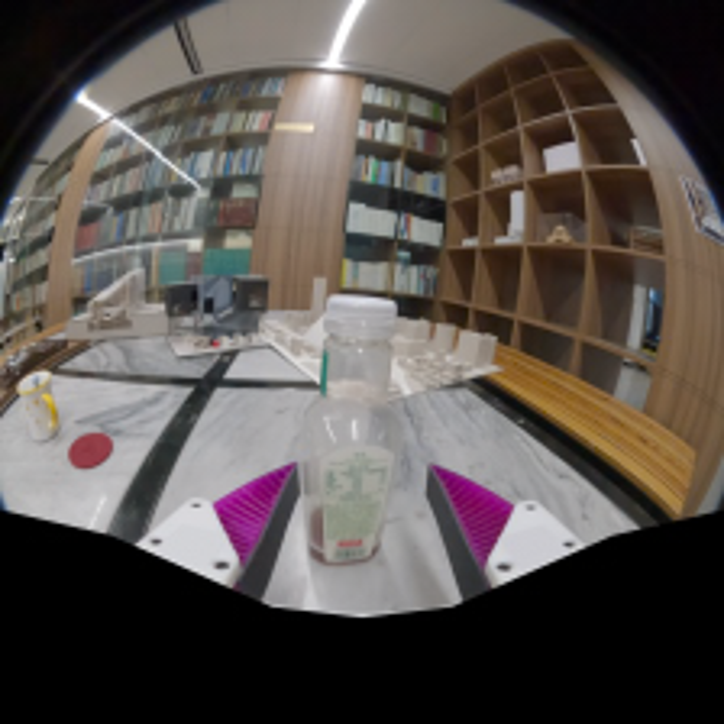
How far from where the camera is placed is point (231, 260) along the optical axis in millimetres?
2077

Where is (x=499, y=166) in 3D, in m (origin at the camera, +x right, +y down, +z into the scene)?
(1.167, -1.659, 1.751)

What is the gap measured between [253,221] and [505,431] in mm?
2331

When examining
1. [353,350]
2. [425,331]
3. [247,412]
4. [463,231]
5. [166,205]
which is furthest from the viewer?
[463,231]

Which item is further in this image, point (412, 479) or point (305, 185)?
point (305, 185)

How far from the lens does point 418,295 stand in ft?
8.43

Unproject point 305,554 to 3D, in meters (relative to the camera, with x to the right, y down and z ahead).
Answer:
(-0.049, 0.165, 0.197)

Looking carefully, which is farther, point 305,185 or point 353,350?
point 305,185

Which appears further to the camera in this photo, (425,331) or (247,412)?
(425,331)

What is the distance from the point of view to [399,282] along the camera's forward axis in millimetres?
2474

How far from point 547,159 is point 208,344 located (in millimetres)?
2212

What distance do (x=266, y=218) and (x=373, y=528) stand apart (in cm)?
238.2

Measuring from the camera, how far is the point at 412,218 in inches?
90.93

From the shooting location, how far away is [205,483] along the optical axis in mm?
255

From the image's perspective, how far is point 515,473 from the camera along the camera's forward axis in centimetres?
32.2

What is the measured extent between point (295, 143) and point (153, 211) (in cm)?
141.3

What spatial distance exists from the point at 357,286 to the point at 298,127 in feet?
5.33

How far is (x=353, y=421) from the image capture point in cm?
15.7

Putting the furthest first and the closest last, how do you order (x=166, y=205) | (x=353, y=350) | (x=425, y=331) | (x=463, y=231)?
1. (x=463, y=231)
2. (x=166, y=205)
3. (x=425, y=331)
4. (x=353, y=350)

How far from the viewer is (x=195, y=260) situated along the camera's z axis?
199.4cm

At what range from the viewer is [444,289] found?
254.7cm

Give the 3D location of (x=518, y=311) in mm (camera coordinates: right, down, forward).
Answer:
(1007, -317, 1605)

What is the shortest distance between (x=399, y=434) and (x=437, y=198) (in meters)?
2.80
